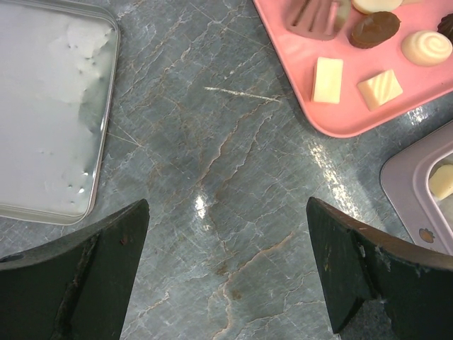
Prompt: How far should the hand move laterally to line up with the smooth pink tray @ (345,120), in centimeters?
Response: right by 10.1

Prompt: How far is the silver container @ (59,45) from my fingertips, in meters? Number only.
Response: 0.212

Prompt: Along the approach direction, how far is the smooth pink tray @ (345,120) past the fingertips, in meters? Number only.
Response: 0.105

